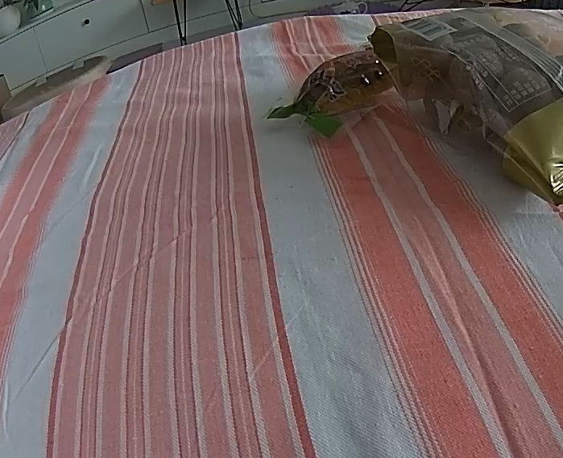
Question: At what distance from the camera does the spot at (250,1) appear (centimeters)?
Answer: 245.3 cm

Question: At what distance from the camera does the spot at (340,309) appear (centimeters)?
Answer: 14.8 cm

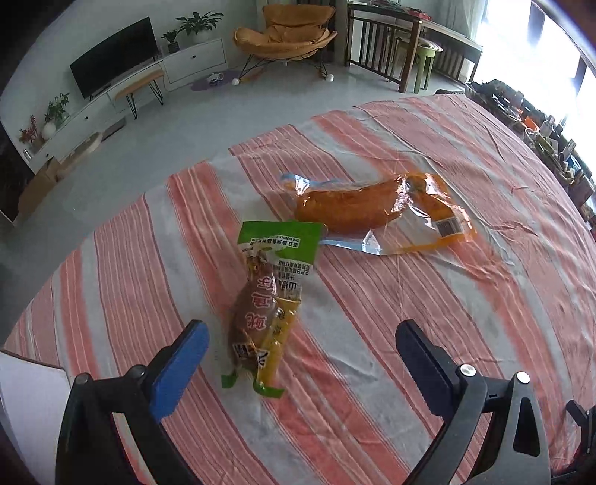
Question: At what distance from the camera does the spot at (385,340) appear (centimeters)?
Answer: 14.5 cm

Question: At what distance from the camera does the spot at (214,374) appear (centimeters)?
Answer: 13.6 cm

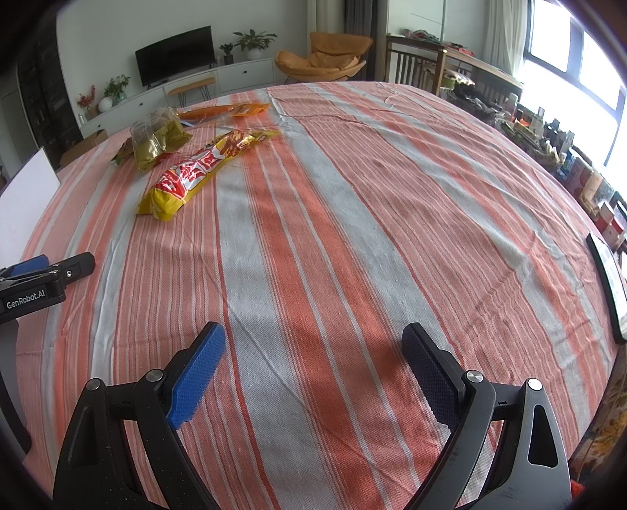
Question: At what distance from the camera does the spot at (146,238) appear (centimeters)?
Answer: 16.1 cm

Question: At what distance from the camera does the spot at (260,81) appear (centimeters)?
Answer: 208.5 cm

